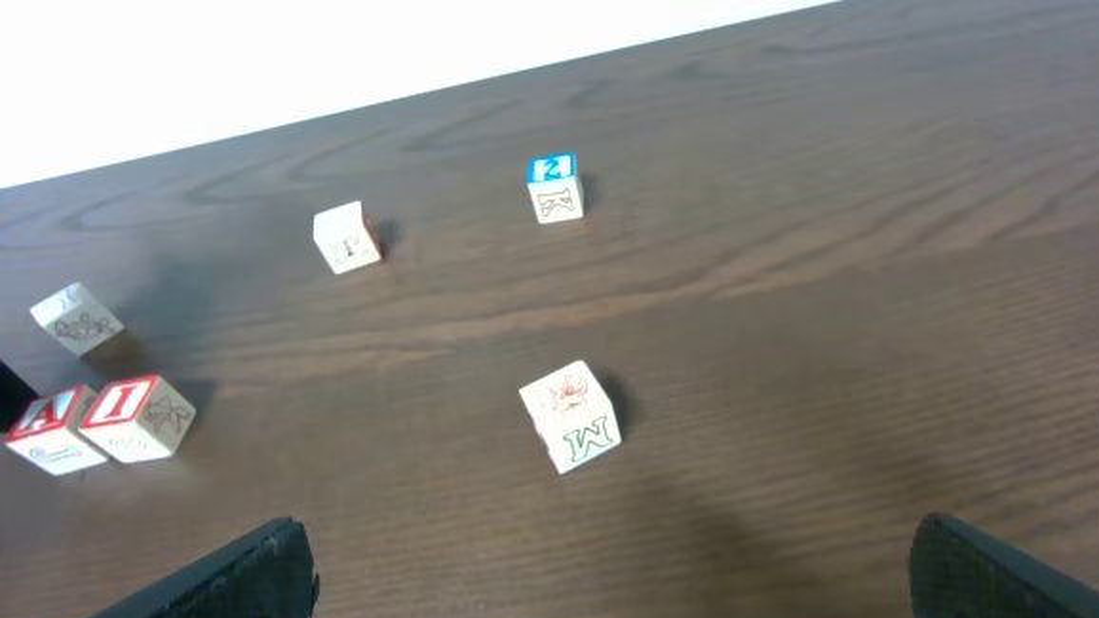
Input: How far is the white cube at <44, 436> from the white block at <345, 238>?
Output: 17.5 cm
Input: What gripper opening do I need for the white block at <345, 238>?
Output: 3.4 cm
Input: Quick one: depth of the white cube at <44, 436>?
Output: 29.4 cm
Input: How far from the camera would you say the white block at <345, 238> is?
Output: 37.6 cm
